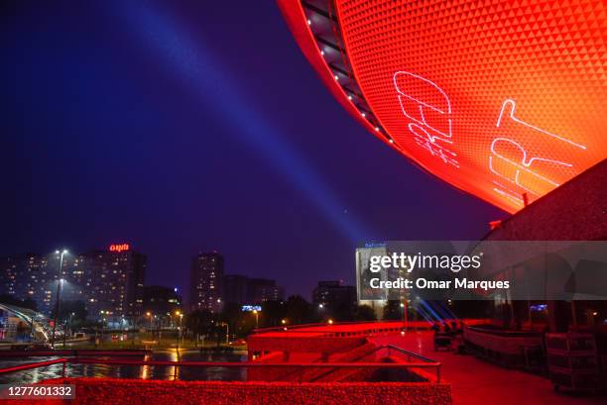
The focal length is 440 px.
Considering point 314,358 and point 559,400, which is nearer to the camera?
point 559,400

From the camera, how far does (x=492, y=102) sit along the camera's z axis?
59.4 feet

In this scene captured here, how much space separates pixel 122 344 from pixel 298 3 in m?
56.9

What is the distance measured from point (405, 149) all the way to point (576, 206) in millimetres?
19193

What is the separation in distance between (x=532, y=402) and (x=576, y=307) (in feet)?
28.9

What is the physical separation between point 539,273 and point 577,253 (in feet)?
13.3

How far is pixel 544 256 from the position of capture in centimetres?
1645

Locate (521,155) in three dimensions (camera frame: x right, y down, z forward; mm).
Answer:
(10374, -2221, 20828)

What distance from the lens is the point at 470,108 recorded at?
1920 centimetres

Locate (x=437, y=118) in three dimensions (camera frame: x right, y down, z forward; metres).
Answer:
(6.50, -4.07, 21.12)

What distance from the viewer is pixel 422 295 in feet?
226

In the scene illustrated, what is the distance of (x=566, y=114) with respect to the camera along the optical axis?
16.7 meters

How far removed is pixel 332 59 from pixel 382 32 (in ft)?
19.1

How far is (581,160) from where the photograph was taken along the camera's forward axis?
18.6 m

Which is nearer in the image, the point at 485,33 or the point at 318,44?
the point at 485,33

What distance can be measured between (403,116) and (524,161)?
6.34m

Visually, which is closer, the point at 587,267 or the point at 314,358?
the point at 587,267

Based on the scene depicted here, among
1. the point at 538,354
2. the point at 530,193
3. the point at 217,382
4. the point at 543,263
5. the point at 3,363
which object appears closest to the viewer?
the point at 217,382

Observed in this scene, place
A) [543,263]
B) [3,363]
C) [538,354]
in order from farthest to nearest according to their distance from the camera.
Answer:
[3,363], [543,263], [538,354]

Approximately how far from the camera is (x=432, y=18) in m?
15.4

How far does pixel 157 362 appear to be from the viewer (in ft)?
23.8

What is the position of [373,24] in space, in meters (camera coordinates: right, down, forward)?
(2.68, -6.85, 16.78)

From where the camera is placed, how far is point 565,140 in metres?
17.9
